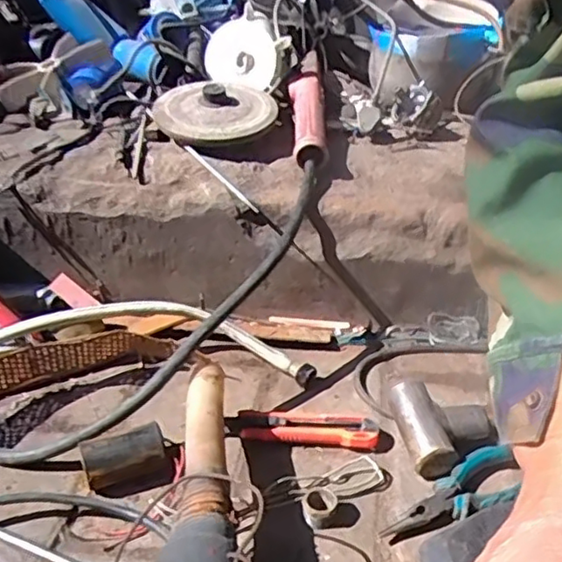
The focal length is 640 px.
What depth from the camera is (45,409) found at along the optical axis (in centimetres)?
63.4

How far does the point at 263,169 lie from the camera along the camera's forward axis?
0.771m

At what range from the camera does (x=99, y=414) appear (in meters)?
0.628

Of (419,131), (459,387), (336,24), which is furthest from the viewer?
(336,24)

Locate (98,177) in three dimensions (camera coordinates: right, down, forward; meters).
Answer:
(-0.201, -0.113, 0.751)

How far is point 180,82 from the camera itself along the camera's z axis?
0.902m

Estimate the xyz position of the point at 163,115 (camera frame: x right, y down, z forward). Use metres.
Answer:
(-0.138, -0.197, 0.807)

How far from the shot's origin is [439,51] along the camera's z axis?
0.899 m

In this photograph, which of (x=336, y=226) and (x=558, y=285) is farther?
(x=336, y=226)

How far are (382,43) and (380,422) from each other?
1.947 feet

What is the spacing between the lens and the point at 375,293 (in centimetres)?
74.2

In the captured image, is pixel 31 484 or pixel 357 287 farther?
pixel 357 287

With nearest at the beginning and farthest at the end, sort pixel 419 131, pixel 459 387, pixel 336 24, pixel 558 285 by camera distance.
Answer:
pixel 558 285, pixel 459 387, pixel 419 131, pixel 336 24

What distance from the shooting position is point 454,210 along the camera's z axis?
2.434ft

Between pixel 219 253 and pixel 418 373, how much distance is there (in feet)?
0.851

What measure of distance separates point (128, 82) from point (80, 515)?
0.622 meters

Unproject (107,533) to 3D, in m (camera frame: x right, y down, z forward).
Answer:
(-0.135, 0.198, 0.505)

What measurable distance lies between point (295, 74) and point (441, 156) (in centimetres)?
23.9

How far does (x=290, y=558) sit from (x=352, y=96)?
69.9 cm

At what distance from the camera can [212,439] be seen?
0.500 metres

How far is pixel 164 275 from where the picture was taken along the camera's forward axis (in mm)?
757

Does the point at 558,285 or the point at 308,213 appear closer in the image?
the point at 558,285

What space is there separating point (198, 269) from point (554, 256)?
1.572 ft
